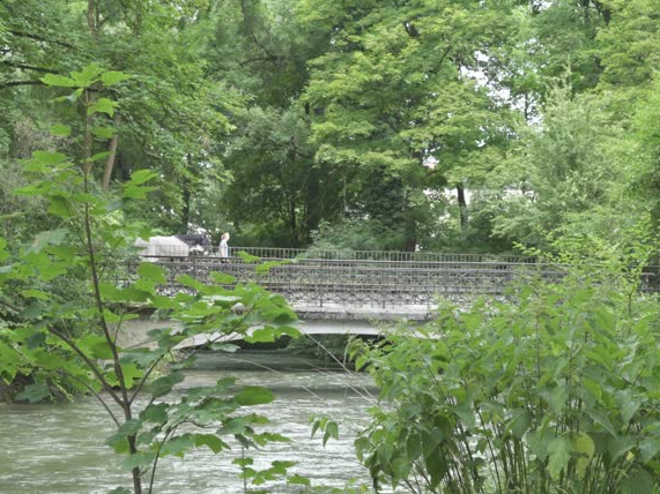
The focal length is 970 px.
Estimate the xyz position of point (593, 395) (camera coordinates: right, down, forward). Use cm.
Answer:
(119, 67, 438)

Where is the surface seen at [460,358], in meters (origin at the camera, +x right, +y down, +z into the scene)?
(0.67, 0.57, 4.98)

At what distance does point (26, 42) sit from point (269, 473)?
50.9ft

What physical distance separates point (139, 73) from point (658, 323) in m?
14.2

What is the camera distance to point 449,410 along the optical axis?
4.84 meters

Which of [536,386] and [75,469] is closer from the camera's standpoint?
[536,386]

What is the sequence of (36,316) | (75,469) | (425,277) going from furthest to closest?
1. (425,277)
2. (75,469)
3. (36,316)

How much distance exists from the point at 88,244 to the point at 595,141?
2967 centimetres

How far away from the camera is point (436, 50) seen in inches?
1543

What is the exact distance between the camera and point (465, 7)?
41.6m

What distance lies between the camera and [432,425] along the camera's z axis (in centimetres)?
485

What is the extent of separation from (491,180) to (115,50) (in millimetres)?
18966

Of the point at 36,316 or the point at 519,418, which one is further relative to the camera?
the point at 519,418

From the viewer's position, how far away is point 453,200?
42673mm

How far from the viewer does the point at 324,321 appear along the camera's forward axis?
25.6 meters

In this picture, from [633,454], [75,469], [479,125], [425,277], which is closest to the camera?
[633,454]

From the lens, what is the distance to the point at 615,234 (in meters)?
19.0

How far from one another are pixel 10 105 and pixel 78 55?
9.37 feet

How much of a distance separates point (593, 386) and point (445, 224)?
36358 mm

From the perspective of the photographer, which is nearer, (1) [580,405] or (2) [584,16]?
(1) [580,405]

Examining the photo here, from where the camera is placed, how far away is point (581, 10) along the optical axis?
40643 millimetres

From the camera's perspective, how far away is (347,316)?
2571cm

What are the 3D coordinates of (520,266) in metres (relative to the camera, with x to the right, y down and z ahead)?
(1.46, 0.15, 7.39)
